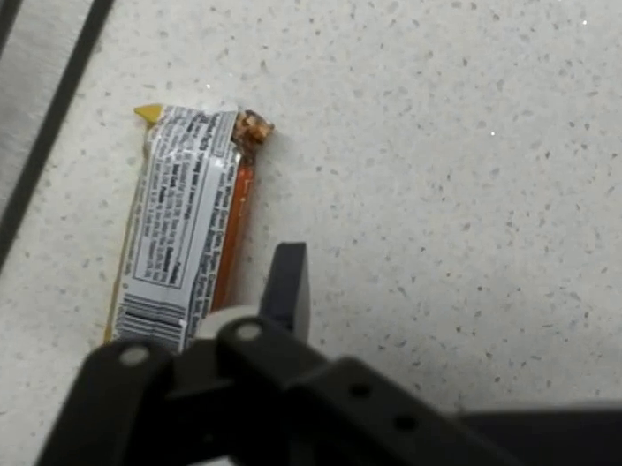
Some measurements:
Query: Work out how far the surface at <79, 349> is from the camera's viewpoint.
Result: 27.2 centimeters
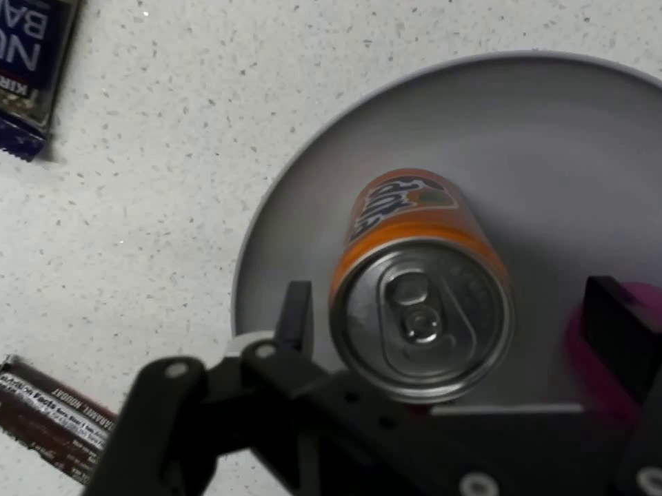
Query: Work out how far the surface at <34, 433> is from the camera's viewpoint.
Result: 27.7 centimeters
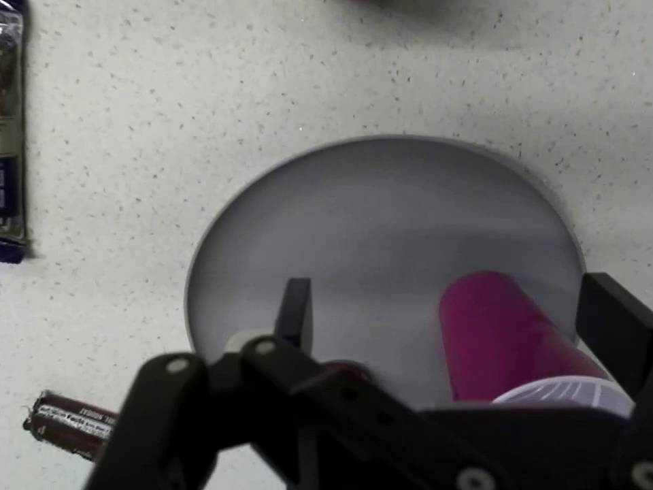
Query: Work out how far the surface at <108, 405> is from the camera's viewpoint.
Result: 39.4 centimeters
